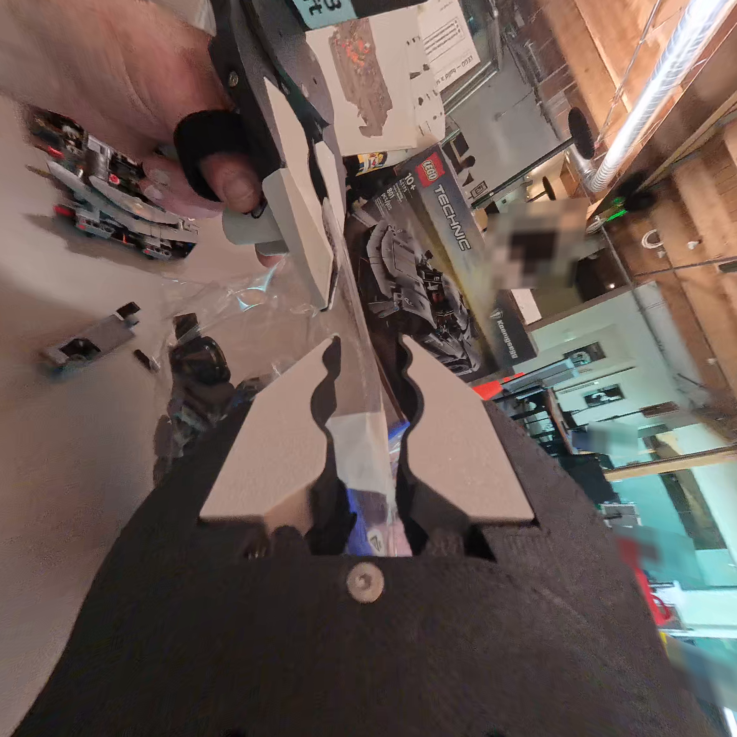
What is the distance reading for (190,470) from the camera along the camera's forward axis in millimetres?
72

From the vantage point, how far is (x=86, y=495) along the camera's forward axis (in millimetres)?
210

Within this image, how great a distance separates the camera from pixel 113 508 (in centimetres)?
21.8

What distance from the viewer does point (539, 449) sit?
0.257ft

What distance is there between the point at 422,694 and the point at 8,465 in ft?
0.89

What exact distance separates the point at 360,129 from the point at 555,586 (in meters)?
0.58

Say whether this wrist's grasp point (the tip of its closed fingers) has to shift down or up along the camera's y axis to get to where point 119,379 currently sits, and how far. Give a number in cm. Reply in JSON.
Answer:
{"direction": "down", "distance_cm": 2.4}

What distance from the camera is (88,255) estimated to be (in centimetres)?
26.8

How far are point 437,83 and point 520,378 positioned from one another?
123.7cm

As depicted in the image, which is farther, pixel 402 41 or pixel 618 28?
pixel 618 28

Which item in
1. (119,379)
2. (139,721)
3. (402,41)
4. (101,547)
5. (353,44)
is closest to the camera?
(139,721)

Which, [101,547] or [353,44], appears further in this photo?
[353,44]

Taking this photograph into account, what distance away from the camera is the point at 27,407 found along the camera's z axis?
0.666 feet

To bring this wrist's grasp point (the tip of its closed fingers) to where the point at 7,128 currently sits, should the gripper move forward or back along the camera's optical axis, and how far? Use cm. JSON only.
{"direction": "forward", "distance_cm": 10.1}

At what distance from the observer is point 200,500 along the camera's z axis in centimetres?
6.5

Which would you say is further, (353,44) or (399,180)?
(399,180)

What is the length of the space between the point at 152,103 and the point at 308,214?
95 mm

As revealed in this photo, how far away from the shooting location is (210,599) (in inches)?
1.86

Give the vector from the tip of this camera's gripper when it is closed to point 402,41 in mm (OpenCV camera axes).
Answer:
(51, -479, 315)

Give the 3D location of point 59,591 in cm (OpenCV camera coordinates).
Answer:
(-18.5, 13.3, 18.5)

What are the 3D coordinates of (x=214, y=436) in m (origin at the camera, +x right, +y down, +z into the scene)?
(-0.040, 0.018, 0.081)

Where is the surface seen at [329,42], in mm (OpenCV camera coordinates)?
(-50, -427, 405)

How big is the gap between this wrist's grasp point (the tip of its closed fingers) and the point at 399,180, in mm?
507

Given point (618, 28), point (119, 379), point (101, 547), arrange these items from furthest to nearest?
point (618, 28) > point (119, 379) > point (101, 547)

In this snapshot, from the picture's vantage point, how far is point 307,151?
0.521 ft

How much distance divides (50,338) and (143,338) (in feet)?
0.20

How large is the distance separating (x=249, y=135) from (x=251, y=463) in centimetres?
14.1
